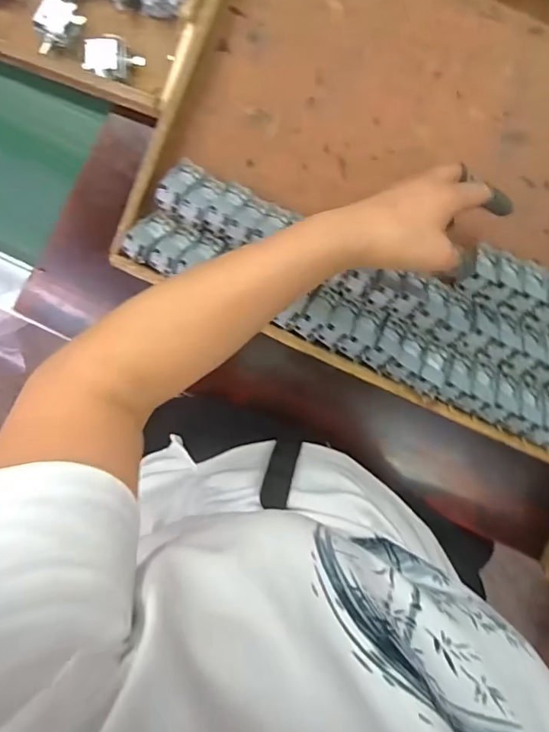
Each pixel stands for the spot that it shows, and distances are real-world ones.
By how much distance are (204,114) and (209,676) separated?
0.450m

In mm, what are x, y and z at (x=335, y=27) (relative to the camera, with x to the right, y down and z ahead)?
(59, -329, 432)

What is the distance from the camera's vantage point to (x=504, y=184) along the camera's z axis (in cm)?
45.1

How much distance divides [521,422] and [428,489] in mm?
125

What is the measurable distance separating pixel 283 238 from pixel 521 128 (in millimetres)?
287

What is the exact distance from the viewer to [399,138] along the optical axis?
17.87 inches

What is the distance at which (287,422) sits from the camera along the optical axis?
0.534m

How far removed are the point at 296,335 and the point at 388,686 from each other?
30.5 cm

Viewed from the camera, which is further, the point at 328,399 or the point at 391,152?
the point at 328,399

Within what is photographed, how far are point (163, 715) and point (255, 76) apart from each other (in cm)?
48.4

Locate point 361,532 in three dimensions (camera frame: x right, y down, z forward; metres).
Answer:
(0.062, 0.116, 0.371)

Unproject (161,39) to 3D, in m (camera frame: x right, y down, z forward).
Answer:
(-0.119, -0.343, 0.471)

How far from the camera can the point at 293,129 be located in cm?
46.1

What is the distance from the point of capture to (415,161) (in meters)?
0.456

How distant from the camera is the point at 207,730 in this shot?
17.3 centimetres

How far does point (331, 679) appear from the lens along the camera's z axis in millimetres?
215

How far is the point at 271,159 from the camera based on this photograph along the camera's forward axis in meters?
0.470

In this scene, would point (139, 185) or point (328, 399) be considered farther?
point (328, 399)

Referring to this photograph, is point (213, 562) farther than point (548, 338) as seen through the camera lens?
No

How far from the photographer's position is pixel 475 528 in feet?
1.743

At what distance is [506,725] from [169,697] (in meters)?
0.164
